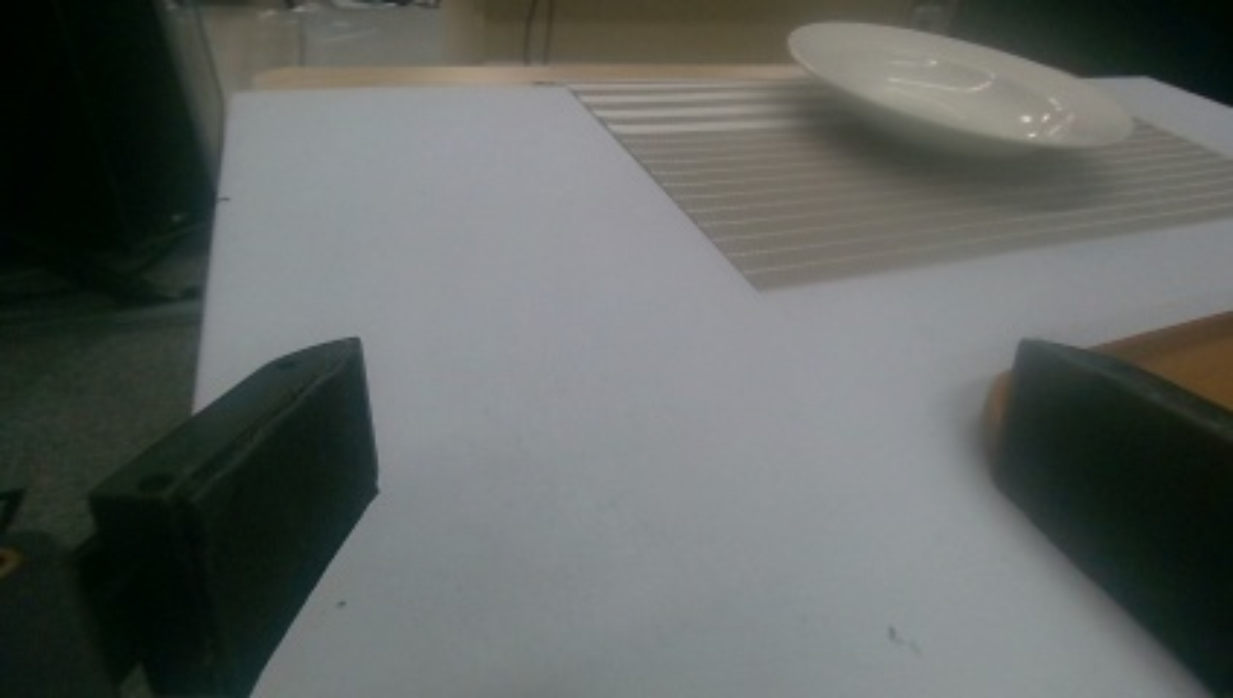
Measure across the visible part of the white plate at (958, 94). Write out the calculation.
True span ≈ 19.6 cm
Edge pixels: (791, 54), (1124, 137)
Span in the image = sqrt((1124 - 791)^2 + (137 - 54)^2) = 343 px
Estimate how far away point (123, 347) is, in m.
1.08
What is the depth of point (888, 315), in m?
0.25
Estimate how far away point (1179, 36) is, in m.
0.83
